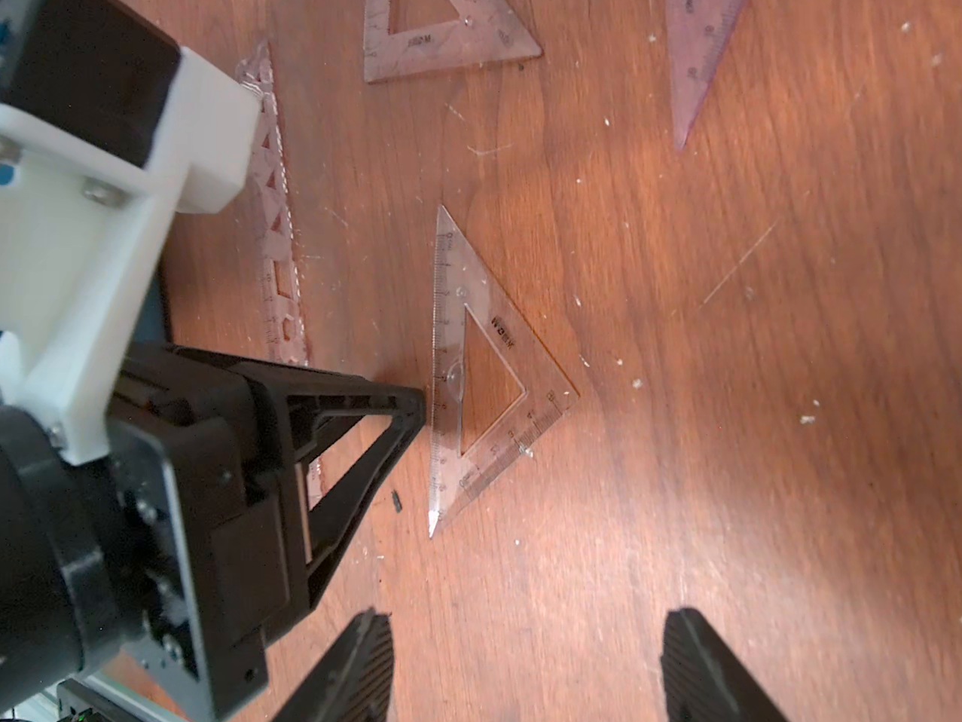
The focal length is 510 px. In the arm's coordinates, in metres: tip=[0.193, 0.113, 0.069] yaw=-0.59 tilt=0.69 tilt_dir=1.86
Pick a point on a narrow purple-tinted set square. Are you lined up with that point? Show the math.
Narrow purple-tinted set square: at (700, 27)
Where the gripper would land if lowered straight down: (651, 535)
Offset right in the image ≈ 0.013 m
Offset up in the image ≈ 0.129 m
Image right, in the arm's axes = (cos(yaw), sin(yaw)) = (cos(-0.59), sin(-0.59)) = (0.831, -0.556)
Image up, in the arm's axes = (-sin(yaw), cos(yaw)) = (0.556, 0.831)
Move = offset right × image right + offset up × image up = 0.013 × (0.831, -0.556) + 0.129 × (0.556, 0.831) = (0.083, 0.100) m
New position = tip + move = (0.193, 0.113) + (0.083, 0.100) = (0.276, 0.213) m
Distance to move = √(0.083² + 0.100²) = 0.130 m
Lined up (within 0.02 m)? 0.130 ≥ 0.02, so no
